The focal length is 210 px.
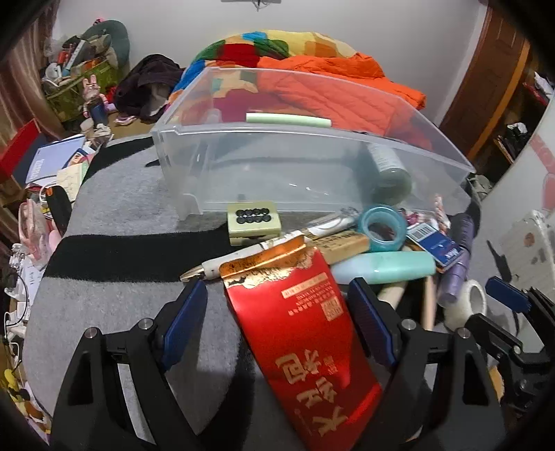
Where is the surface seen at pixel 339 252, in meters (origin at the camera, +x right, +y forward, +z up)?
(0.038, 0.125, -0.017)

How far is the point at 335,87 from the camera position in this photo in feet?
0.705

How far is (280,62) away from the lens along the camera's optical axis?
19.84 inches

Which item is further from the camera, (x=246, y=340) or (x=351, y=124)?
(x=351, y=124)

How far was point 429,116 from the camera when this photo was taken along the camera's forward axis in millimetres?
1720

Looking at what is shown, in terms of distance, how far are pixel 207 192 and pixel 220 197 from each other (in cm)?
1.1

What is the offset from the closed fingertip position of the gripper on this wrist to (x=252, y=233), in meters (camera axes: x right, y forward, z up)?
(-0.016, 0.004, 0.029)

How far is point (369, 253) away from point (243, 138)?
0.105 meters

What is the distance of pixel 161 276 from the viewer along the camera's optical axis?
0.120 metres

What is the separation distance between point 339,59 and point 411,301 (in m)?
0.651

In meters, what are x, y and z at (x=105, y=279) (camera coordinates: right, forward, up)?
(-0.119, 0.109, -0.038)

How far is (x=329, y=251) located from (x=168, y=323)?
0.094m

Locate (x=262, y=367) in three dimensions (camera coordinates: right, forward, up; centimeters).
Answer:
(-0.7, 8.6, -6.9)

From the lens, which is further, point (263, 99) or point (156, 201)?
point (263, 99)

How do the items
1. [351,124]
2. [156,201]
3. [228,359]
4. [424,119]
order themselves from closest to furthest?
1. [228,359]
2. [156,201]
3. [424,119]
4. [351,124]

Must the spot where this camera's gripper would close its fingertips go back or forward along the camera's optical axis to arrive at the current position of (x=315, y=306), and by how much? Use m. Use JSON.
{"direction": "back", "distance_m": 0.030}

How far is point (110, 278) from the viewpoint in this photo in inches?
4.33

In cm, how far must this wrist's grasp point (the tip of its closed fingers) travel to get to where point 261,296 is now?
3.4

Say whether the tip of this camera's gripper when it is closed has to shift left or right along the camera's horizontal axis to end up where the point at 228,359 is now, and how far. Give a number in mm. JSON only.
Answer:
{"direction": "left", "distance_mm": 27}

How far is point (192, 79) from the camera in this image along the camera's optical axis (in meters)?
0.555

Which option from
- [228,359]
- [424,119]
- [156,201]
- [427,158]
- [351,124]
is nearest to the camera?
[228,359]

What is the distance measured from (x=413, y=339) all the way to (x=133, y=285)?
155 millimetres

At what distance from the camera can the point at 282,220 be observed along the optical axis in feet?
0.528

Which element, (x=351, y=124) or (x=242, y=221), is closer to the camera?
(x=242, y=221)

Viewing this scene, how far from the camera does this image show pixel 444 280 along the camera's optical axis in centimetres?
11.3

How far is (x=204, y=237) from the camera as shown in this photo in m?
0.143

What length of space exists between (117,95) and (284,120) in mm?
839
